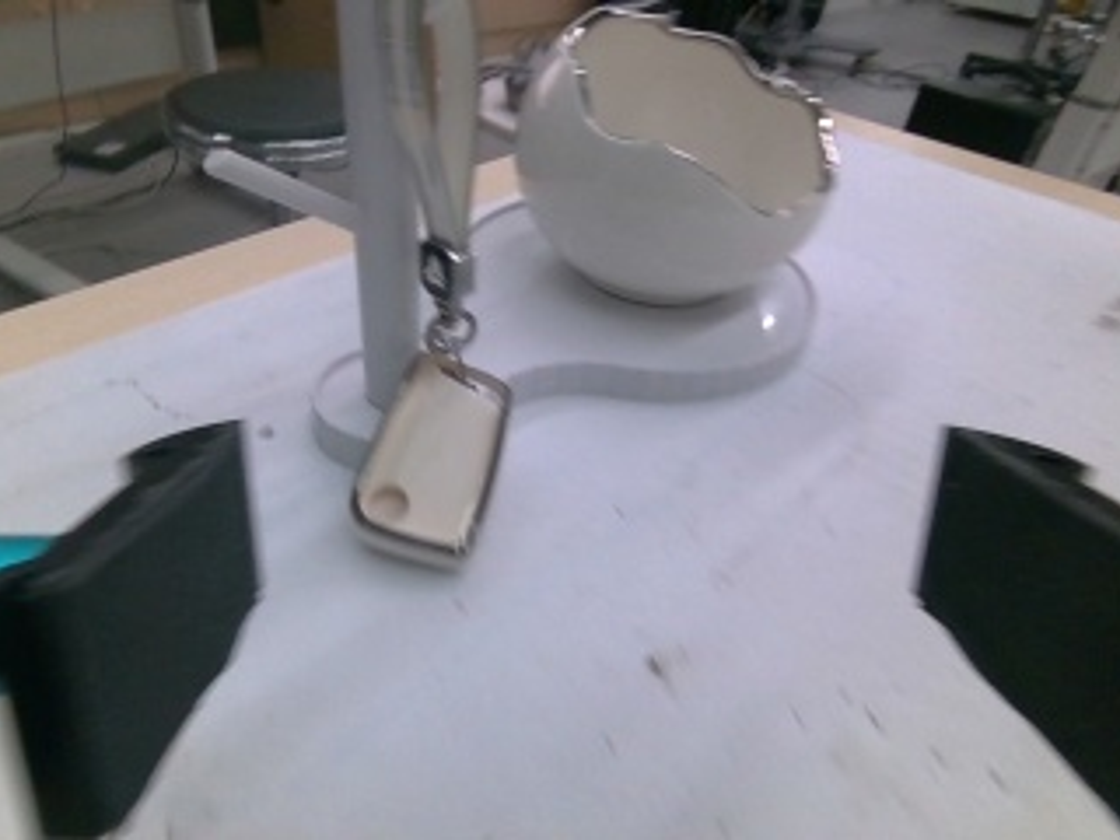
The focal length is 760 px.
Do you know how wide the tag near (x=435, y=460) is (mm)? about 39 mm
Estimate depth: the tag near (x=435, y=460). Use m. about 0.241 m
